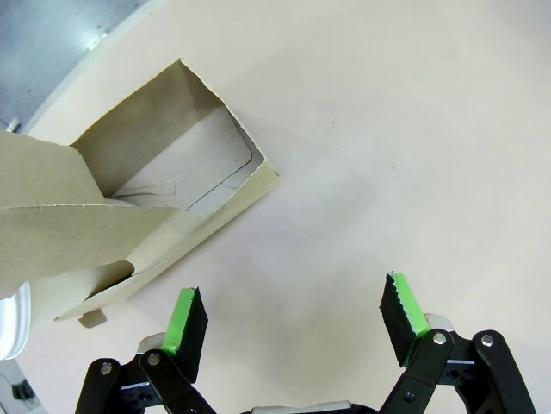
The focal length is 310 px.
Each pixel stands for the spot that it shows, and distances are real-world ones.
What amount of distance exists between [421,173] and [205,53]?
21.7cm

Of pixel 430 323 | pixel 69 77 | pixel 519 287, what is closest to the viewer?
pixel 430 323

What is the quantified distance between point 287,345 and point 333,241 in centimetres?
9.2

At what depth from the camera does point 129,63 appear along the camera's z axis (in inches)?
10.73

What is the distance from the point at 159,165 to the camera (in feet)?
0.850

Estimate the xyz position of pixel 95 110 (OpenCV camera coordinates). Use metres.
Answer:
(-0.187, -0.104, 0.275)

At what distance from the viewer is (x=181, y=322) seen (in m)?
0.112

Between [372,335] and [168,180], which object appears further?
[168,180]

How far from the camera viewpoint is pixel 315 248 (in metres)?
0.236

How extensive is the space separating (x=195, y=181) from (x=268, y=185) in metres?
0.071

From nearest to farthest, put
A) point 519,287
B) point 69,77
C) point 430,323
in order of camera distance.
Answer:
1. point 430,323
2. point 519,287
3. point 69,77

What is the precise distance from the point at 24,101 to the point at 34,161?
6.533 feet

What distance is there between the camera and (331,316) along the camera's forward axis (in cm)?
23.1

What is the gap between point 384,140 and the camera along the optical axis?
0.233 m

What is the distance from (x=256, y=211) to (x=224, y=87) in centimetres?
11.2

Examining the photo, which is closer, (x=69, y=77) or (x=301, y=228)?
(x=301, y=228)

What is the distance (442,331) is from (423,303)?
0.141 m

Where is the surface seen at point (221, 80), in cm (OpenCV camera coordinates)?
(-4.7, -11.5, 25.6)

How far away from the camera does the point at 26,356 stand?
0.915ft

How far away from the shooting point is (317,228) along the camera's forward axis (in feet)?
0.778

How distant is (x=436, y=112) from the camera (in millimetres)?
227

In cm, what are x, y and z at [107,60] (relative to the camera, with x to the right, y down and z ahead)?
(-18.3, -16.4, 27.8)

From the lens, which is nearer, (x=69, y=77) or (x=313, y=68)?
(x=313, y=68)
